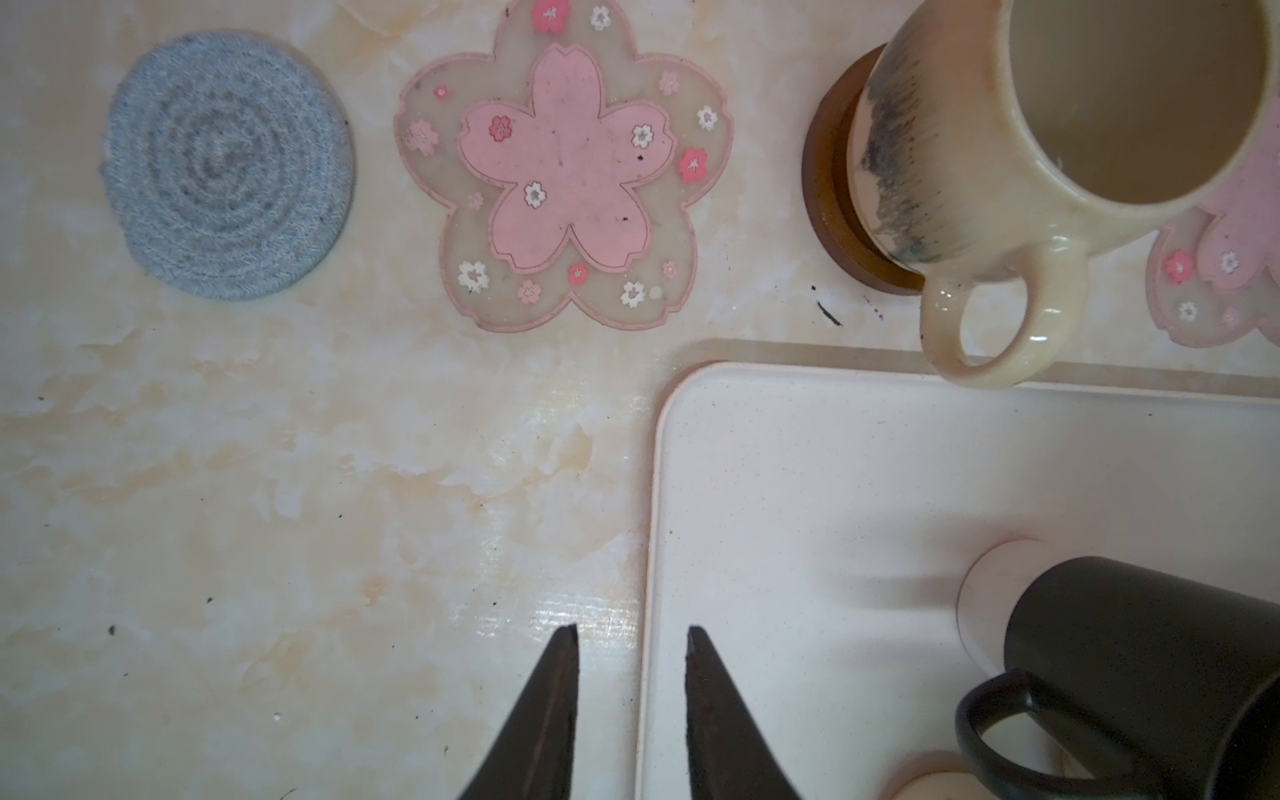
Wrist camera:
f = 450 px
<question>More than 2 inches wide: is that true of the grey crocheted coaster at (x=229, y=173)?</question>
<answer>Yes</answer>
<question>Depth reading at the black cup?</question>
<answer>Roughly 5.9 inches from the viewpoint.</answer>
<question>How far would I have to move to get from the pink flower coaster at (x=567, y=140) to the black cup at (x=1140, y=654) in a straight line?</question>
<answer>Roughly 11.2 inches.</answer>
